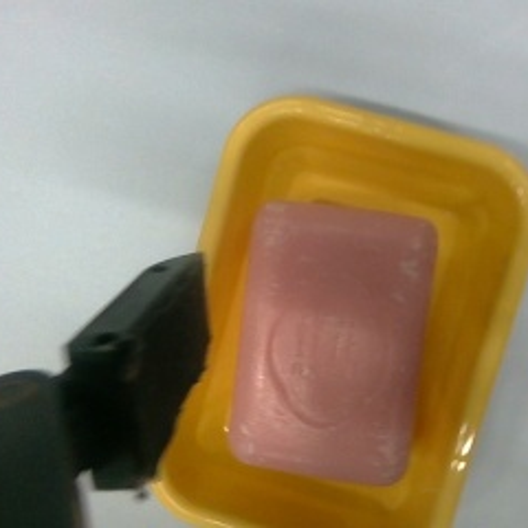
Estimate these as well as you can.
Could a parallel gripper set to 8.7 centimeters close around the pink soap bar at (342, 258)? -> Yes.
